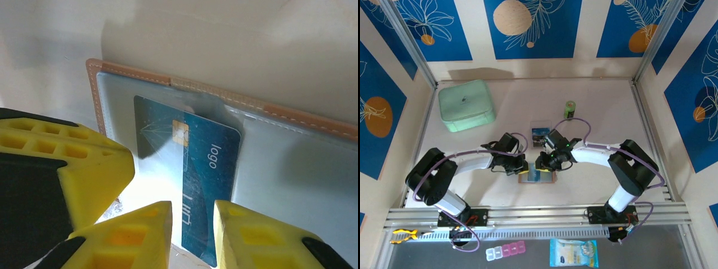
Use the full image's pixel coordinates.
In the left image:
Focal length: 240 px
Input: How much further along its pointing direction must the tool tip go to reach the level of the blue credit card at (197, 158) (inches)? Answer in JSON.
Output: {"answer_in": 0.7}
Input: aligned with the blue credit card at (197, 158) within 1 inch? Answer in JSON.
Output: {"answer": true}
